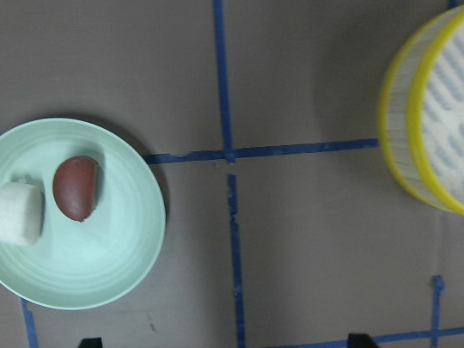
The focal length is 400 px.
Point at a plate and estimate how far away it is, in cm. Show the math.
Location: (82, 265)
Edge pixels: (65, 119), (65, 308)
Apparent span = 308 - 119 = 189 px
Real span ≈ 20.2 cm
Depth = focal length · real span / apparent span = 400 · 20.2 / 189 = 42.8 cm
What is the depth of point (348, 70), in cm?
41.9
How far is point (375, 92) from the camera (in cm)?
42.6
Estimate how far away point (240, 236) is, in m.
0.45
